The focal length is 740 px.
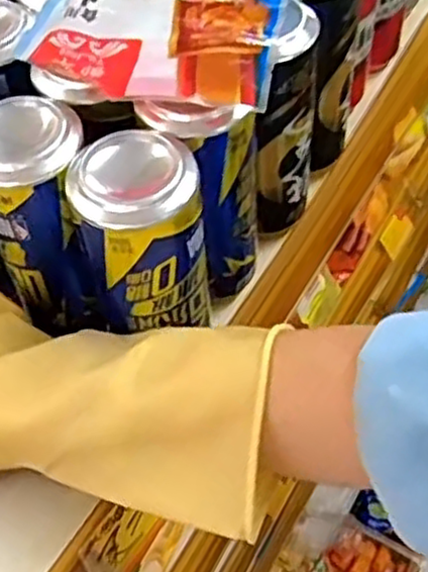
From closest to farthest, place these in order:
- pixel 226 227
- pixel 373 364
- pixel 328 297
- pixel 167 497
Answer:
pixel 373 364 < pixel 167 497 < pixel 226 227 < pixel 328 297

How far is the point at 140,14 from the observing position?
1.255 ft

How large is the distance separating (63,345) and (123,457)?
71mm

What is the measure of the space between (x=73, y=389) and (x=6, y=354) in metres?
0.044

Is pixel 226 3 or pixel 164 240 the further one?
pixel 226 3

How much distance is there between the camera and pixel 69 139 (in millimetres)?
369

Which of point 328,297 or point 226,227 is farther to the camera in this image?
point 328,297

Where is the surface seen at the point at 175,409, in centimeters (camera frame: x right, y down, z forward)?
(-1.8, 5.7, 34.0)

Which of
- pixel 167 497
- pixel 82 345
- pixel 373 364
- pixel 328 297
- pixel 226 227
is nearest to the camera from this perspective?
pixel 373 364

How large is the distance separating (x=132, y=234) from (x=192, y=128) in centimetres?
6.8

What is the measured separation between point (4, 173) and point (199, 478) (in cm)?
17.3

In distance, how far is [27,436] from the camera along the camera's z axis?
1.166 feet

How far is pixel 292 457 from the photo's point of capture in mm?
338

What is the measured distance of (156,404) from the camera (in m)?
0.343

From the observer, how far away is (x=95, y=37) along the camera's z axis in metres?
0.375

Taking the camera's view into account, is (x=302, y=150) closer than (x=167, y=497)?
No

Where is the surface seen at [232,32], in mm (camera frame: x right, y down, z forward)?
(9, -128, 371)

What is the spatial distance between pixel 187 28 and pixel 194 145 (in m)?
0.061

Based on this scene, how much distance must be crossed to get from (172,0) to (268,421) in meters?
0.225

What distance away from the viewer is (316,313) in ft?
2.496

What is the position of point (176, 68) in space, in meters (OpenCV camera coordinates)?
(-0.019, -0.106, 0.356)

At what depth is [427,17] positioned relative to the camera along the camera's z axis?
65.1 cm

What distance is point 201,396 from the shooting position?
0.338 m
